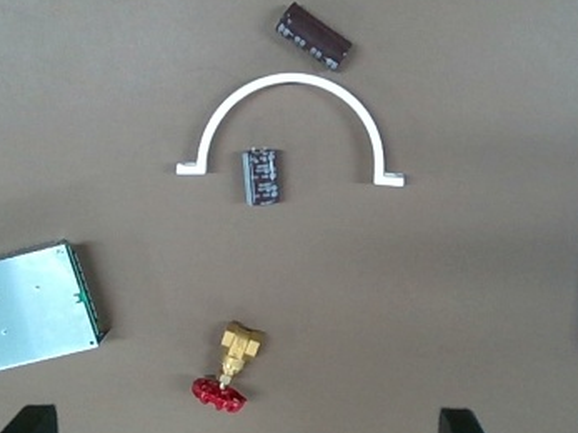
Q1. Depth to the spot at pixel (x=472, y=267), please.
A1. 0.601m

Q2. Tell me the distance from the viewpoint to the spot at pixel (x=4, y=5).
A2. 0.555m

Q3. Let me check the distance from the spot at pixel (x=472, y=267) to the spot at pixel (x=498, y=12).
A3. 0.229m

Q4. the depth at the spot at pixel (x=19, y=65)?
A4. 0.566m

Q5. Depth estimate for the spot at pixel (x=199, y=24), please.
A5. 0.558m

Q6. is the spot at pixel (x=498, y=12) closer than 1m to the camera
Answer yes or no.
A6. yes

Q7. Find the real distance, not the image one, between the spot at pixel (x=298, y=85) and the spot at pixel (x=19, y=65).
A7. 0.249m

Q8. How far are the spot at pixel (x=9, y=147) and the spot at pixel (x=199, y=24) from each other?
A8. 0.205m

